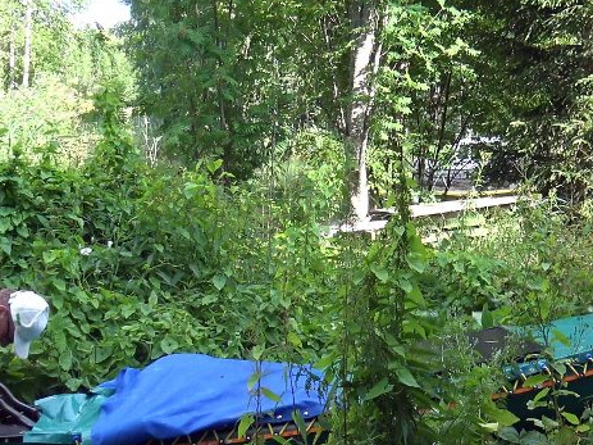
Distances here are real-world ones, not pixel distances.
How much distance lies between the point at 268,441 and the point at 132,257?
2349 millimetres

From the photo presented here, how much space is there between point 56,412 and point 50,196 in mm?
1985

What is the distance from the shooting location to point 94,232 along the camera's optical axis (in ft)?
21.5

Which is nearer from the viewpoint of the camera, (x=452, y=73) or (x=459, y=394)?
(x=459, y=394)

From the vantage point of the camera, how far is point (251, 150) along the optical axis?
932 cm

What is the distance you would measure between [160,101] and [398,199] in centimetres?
660

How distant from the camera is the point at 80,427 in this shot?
448 cm

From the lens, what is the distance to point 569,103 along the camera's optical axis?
11.5 metres

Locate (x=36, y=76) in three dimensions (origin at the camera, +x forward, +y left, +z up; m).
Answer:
(34.03, 9.01, 5.05)

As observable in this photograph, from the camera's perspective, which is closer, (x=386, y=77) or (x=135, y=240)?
(x=135, y=240)

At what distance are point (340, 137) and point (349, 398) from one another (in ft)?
26.3

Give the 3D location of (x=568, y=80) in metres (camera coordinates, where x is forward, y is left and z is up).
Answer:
(11.52, -3.33, 1.74)

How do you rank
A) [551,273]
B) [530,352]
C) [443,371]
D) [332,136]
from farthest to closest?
[332,136] > [551,273] > [530,352] > [443,371]

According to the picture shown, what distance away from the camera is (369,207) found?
37.3ft

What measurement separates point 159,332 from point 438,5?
742 centimetres

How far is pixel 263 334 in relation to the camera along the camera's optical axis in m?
5.93

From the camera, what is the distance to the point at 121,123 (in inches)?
282

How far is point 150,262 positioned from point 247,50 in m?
3.86

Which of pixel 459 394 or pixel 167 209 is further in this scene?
pixel 167 209

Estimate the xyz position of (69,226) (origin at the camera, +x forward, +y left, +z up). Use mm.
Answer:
(6366, 1485, -30)

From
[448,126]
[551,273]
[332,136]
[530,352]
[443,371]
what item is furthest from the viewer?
[448,126]

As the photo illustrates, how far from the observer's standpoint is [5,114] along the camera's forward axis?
1552cm

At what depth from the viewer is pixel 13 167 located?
6.24 metres
